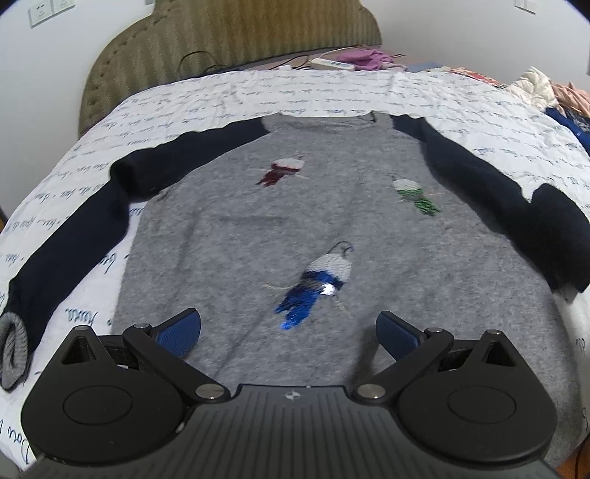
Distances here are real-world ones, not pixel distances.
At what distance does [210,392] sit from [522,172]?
1.568ft

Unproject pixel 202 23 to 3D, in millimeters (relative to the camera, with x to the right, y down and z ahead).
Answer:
(-345, -880, 769)

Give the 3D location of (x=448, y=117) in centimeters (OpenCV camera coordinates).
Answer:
(31.2, -26.0, 43.7)

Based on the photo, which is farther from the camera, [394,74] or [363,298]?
[394,74]

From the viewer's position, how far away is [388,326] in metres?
0.12

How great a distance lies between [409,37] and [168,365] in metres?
2.37

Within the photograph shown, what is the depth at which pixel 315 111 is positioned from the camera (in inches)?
17.13

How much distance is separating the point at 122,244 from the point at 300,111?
1.162 ft

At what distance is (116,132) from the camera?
0.46 metres

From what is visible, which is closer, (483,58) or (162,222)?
(162,222)

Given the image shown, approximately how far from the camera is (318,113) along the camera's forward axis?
1.406 ft

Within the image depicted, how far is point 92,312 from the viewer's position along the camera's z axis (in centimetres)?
18.3

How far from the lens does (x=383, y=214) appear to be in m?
0.24

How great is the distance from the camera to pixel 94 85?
0.63 metres

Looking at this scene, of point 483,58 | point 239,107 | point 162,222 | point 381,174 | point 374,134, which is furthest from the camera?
point 483,58

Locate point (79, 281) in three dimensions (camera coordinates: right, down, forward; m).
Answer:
(-0.201, 0.032, 0.204)

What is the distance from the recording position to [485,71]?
4.208 ft

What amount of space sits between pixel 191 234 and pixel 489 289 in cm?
25.0

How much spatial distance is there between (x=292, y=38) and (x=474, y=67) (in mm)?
1347

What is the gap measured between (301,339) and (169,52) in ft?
3.55

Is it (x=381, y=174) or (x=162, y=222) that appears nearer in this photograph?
(x=162, y=222)

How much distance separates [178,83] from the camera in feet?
2.17

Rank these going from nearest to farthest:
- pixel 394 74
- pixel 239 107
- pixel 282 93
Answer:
pixel 239 107, pixel 282 93, pixel 394 74
